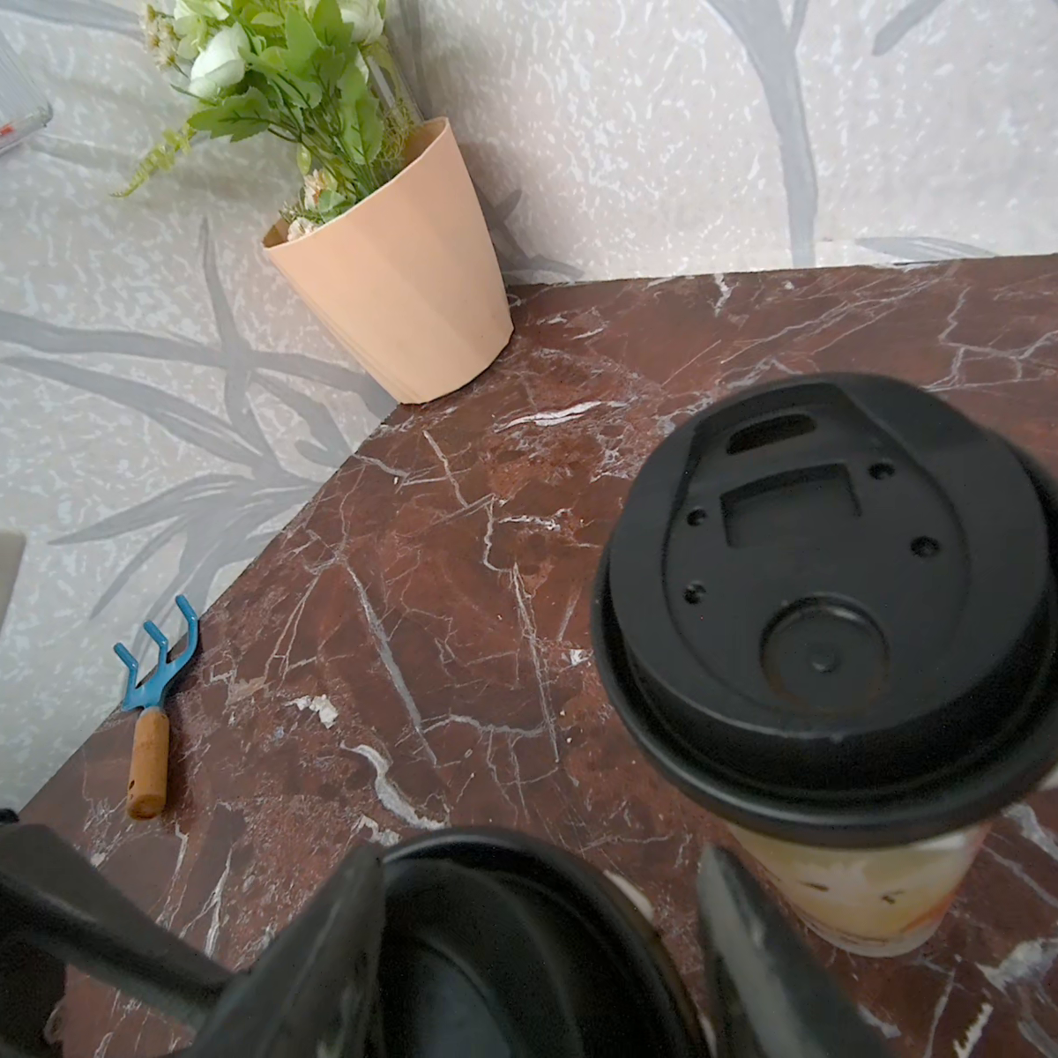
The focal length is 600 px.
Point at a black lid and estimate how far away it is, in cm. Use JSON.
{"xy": [852, 607], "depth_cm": 9.9}
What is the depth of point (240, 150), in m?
0.558
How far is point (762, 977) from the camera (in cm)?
7.0
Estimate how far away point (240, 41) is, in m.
0.427
